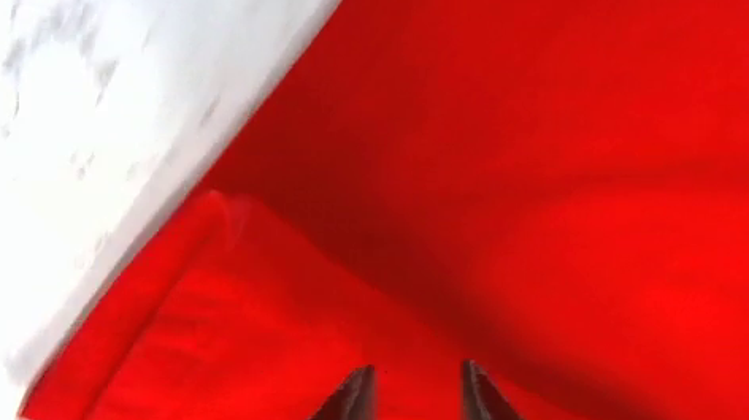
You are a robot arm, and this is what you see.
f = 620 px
The left-right offset of the red cloth at 597,159 with respect to the end effector is 5.9 centimeters to the right.
Counting only the direction the gripper points, the red cloth at 597,159 is ahead of the jaw tips by 8.3 centimeters.
